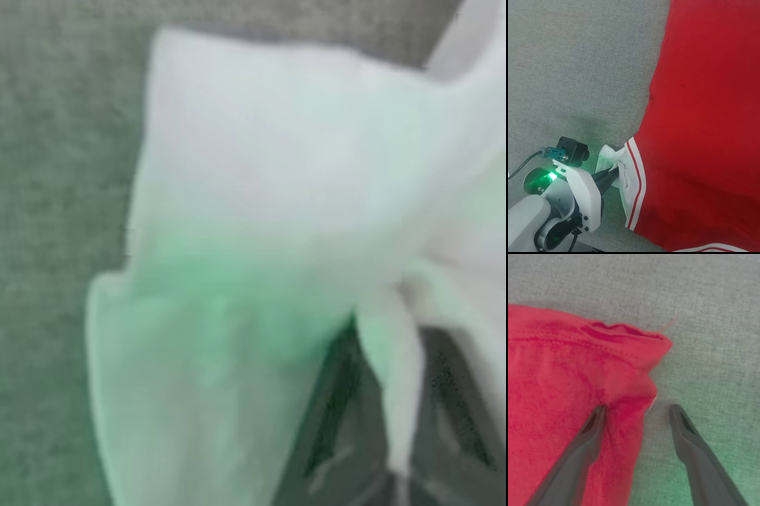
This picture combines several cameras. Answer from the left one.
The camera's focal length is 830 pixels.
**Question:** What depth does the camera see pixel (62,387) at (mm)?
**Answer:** Depth: 82 millimeters.

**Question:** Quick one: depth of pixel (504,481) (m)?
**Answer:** Approximately 0.073 meters.

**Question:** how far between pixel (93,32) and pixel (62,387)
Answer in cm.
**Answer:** About 3.3 centimeters apart.

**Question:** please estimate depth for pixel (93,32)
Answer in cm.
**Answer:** 7.4 centimeters.

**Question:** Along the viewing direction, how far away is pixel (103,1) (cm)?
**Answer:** Pixel (103,1) sits about 7.4 centimeters away.

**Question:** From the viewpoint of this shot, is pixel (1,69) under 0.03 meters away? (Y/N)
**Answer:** N

